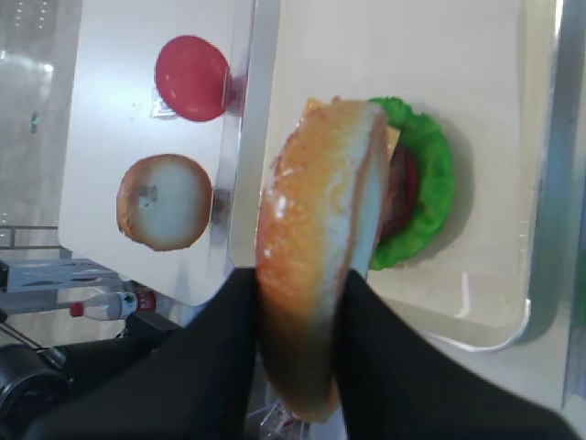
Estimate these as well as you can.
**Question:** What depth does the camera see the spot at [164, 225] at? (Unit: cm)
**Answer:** 41.8

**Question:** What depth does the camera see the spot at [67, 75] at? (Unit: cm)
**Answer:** 305.1

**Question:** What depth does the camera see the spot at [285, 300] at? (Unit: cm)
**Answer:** 9.7

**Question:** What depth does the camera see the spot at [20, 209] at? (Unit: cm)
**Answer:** 349.4

